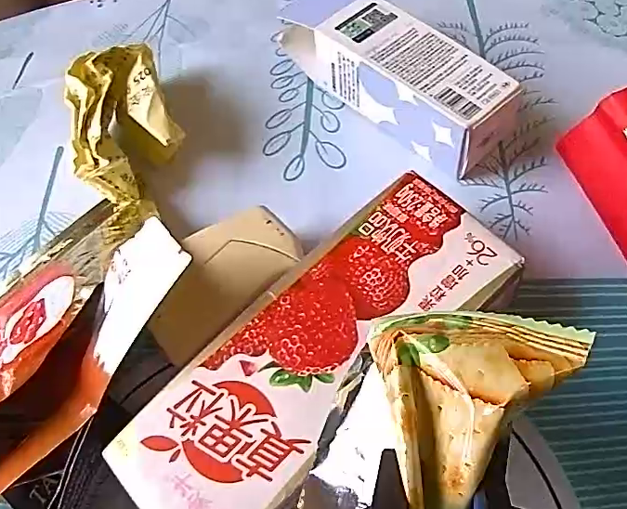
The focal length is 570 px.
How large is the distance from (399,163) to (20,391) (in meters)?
0.167

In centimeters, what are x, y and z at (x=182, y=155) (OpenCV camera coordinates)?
(-6.0, -4.5, 25.1)

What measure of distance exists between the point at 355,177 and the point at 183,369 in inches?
4.32

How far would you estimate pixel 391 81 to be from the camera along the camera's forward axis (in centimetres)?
21.2

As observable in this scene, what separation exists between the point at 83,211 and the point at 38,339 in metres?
0.095

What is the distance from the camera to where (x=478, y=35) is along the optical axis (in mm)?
267

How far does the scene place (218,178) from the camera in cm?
24.2

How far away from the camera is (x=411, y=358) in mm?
110

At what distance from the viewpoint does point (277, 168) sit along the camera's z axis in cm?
24.0

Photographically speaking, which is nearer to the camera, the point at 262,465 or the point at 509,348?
the point at 509,348

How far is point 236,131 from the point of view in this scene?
0.254 metres

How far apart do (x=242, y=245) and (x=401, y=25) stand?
113mm

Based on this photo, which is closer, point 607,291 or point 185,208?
point 607,291

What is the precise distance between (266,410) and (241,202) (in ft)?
0.345

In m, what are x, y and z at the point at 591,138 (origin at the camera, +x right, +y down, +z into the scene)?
(0.096, -0.043, 0.182)

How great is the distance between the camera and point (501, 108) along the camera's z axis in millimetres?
201

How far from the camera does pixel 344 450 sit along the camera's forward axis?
0.399ft

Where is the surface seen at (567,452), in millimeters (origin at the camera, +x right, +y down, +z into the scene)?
(83, 66, 168)

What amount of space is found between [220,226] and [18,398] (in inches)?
3.57

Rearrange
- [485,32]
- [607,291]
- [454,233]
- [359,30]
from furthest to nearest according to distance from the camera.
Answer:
[485,32] → [359,30] → [607,291] → [454,233]

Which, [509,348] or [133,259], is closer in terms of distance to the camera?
[509,348]

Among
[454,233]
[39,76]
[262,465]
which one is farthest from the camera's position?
[39,76]

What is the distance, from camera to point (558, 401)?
177mm
